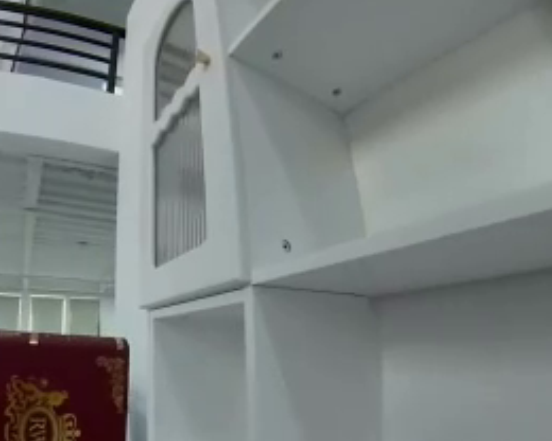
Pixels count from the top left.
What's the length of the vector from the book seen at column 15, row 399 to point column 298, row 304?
30.7 cm
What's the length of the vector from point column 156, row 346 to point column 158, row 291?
10.7 cm
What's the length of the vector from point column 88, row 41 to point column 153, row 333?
251.7 cm
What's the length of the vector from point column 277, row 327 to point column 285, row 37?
36.8 cm
